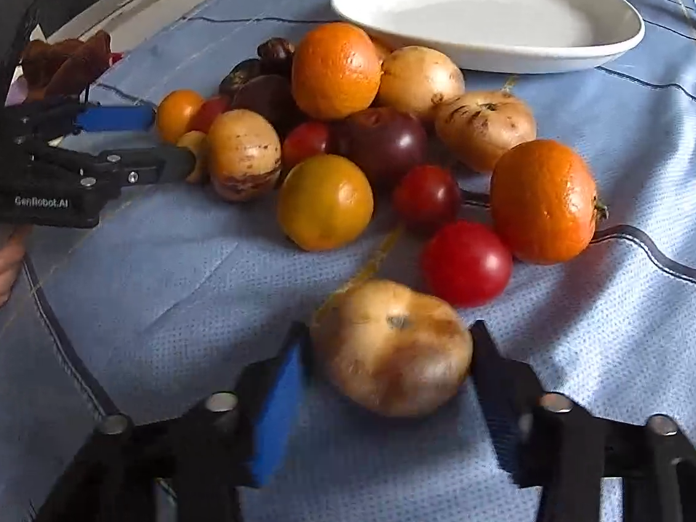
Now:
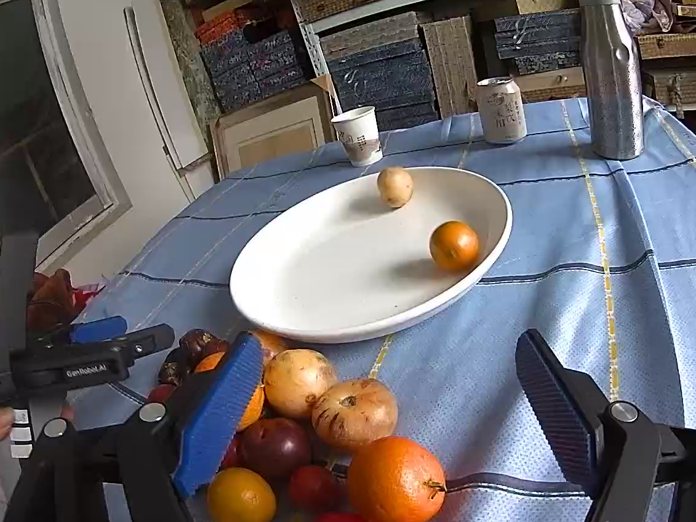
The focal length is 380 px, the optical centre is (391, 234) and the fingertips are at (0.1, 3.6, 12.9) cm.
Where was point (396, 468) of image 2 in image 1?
[567, 170]
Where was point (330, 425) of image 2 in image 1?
[469, 121]
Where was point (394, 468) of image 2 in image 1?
[565, 169]
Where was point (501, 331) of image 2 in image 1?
[626, 111]
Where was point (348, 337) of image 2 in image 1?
[471, 60]
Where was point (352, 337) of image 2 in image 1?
[476, 60]
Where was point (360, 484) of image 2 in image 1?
[511, 187]
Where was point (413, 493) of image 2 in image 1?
[578, 206]
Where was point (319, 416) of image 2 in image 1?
[453, 112]
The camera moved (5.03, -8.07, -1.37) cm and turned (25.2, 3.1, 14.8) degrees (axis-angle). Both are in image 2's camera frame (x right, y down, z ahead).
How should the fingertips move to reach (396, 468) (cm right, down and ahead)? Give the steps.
In image 1: (567, 170)
Lens distortion: too large to triangulate
Depth by eye ≈ 13.7 cm
Right of the camera ≈ 0.2 cm
Down from the camera ≈ 9.8 cm
Offset = (right, down, depth) - fingertips = (0.2, 9.8, 13.7) - (0.1, 3.6, 12.9) = (0.1, 6.2, 0.8) cm
If I closed now, would that point be between the fingertips? no
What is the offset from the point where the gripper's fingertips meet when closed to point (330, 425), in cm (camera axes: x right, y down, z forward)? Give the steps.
In image 1: (469, 121)
Lens distortion: too large to triangulate
Depth by eye ≈ 17.5 cm
Right of the camera ≈ -3.1 cm
Down from the camera ≈ 9.7 cm
Offset = (right, down, depth) - fingertips = (-3.1, 9.7, 17.5) - (0.1, 3.6, 12.9) = (-3.2, 6.1, 4.6) cm
If I closed now, would that point be between the fingertips? no
